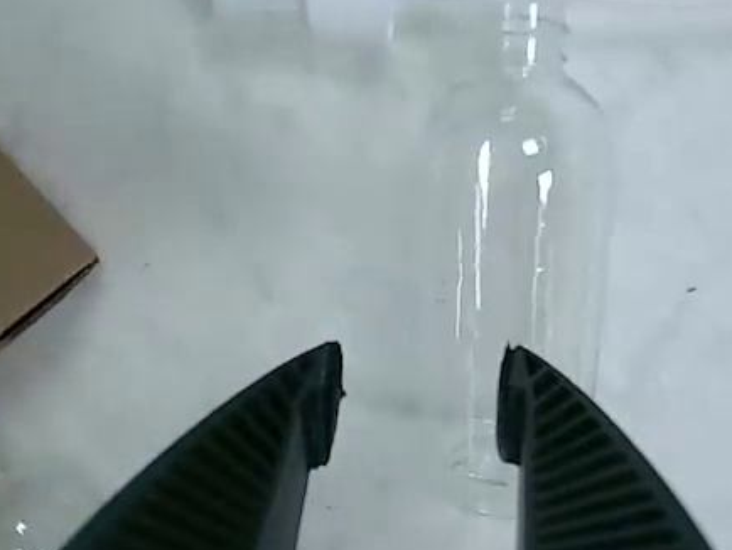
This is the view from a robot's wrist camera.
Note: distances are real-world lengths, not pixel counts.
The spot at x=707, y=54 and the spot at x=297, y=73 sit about 96 millimetres from each other.
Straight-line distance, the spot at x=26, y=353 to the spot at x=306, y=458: 121 millimetres.
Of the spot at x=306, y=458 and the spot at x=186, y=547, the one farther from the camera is the spot at x=306, y=458.
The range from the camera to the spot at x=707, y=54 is 173 millimetres.
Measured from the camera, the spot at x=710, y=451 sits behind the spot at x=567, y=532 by 112 millimetres.
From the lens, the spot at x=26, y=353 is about 211 millimetres away.
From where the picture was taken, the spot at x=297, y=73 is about 183 millimetres away.
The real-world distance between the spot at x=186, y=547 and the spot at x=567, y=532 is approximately 45 millimetres.
